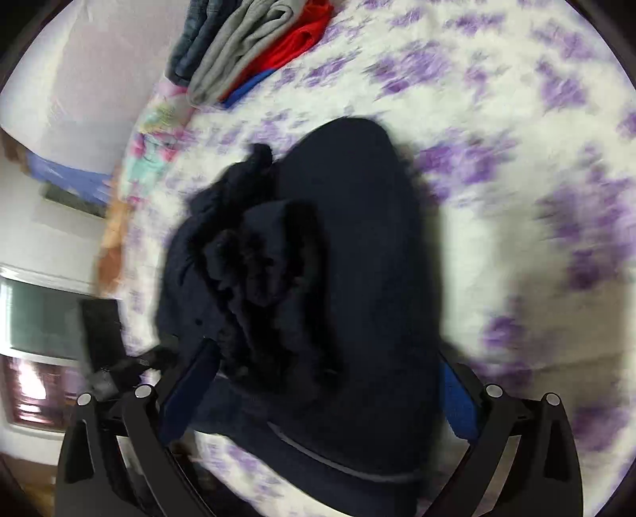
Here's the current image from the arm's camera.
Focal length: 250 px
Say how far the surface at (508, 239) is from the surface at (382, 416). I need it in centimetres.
9.9
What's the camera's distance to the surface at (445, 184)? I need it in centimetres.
10.9
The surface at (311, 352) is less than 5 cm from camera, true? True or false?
false
